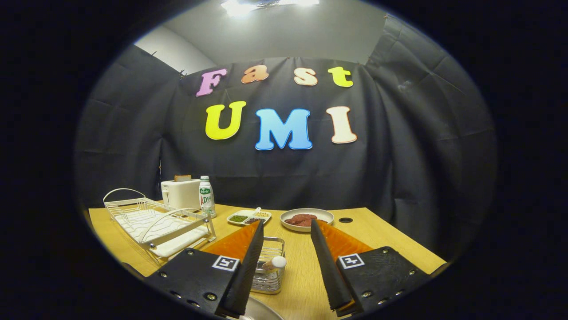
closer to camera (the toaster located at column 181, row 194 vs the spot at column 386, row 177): The toaster located at column 181, row 194.
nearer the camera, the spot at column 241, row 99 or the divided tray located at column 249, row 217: The divided tray located at column 249, row 217.
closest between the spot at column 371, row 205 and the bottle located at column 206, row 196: The bottle located at column 206, row 196.
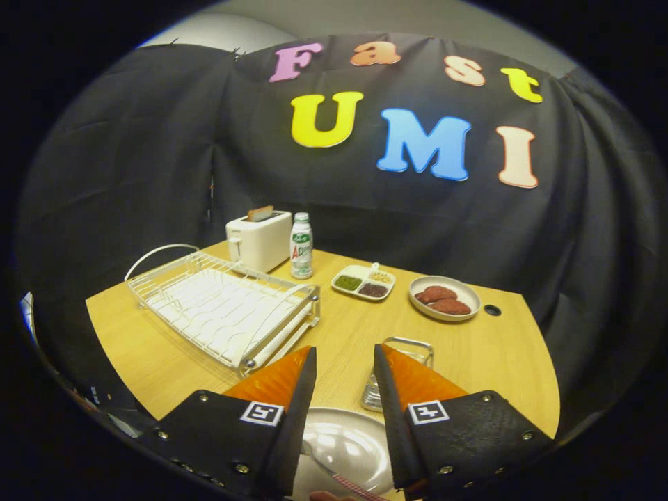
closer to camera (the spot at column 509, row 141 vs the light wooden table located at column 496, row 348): The light wooden table located at column 496, row 348.
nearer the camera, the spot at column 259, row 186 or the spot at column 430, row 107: The spot at column 430, row 107.
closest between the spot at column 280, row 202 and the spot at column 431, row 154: The spot at column 431, row 154.
